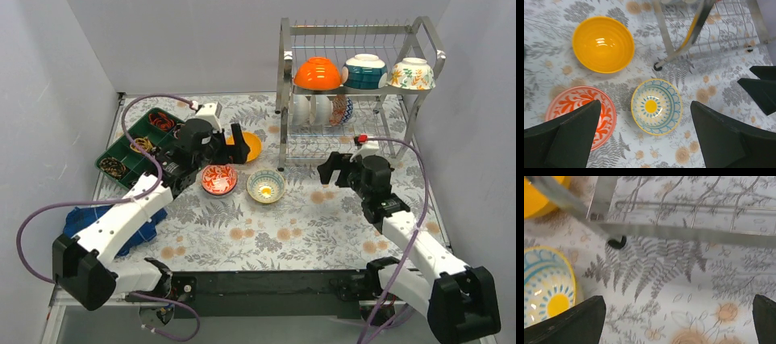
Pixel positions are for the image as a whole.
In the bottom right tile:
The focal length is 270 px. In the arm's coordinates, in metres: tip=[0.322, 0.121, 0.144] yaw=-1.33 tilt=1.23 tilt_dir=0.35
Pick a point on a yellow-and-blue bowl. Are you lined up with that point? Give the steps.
Yellow-and-blue bowl: at (529, 292)
Going straight down, the gripper lands at: (719, 327)
Error right in the image ~ -0.227 m
Error up in the image ~ 0.048 m
Image right, in the arm's axes = (cos(yaw), sin(yaw)) = (cos(-1.33), sin(-1.33)) = (0.238, -0.971)
Image up, in the arm's axes = (-sin(yaw), cos(yaw)) = (0.971, 0.238)
Move = error right * image right + error up * image up = -0.227 * (0.238, -0.971) + 0.048 * (0.971, 0.238) = (-0.007, 0.232) m
New position = tip + move = (0.322, 0.121) + (-0.007, 0.232) = (0.315, 0.353) m
Distance to move = sqrt((-0.007)**2 + 0.232**2) = 0.232 m
Lined up (within 0.02 m)? 0.232 >= 0.02, so no
